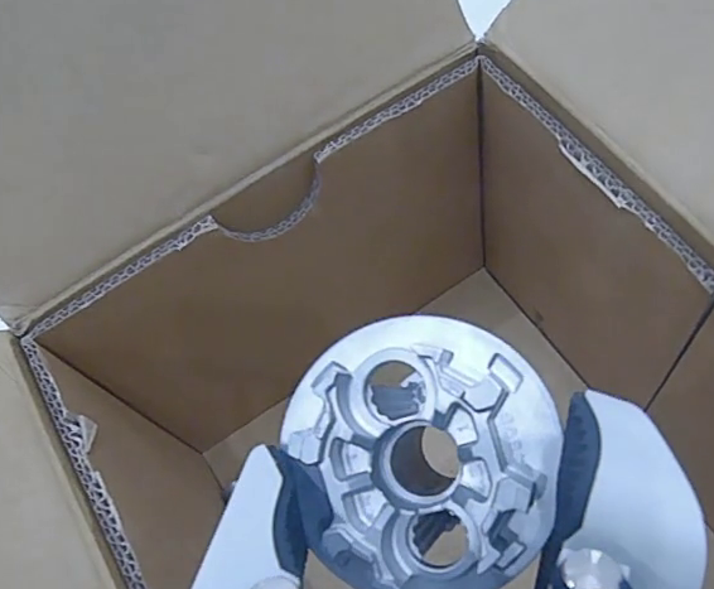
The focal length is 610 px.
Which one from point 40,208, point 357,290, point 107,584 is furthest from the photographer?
point 357,290

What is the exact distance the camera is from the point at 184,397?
1.089 feet

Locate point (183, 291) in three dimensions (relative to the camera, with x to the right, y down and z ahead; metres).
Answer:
(-0.079, 0.003, 0.286)

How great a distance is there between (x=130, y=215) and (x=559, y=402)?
0.791 ft

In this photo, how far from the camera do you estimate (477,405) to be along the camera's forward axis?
0.117m

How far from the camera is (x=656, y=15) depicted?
23.6 cm

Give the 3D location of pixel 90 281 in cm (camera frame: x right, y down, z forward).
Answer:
(-10.8, -0.1, 26.3)

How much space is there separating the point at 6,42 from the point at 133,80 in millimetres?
42

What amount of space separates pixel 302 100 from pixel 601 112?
0.122 m

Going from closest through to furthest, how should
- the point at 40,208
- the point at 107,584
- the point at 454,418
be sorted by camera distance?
the point at 454,418 → the point at 107,584 → the point at 40,208

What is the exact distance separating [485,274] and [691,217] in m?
0.199

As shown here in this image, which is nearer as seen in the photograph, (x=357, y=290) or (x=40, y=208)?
(x=40, y=208)

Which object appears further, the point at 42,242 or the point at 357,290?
the point at 357,290

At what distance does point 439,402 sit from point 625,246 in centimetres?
16.0

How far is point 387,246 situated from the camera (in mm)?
339

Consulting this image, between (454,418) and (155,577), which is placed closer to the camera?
(454,418)

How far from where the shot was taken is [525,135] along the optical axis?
0.915ft

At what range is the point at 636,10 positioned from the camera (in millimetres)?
241

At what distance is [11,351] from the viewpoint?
9.98 inches

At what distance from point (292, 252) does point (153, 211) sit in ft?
0.211

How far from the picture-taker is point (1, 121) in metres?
0.251

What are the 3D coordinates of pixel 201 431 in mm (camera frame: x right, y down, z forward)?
(-94, 84, 358)

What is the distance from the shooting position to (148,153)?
26.4 centimetres
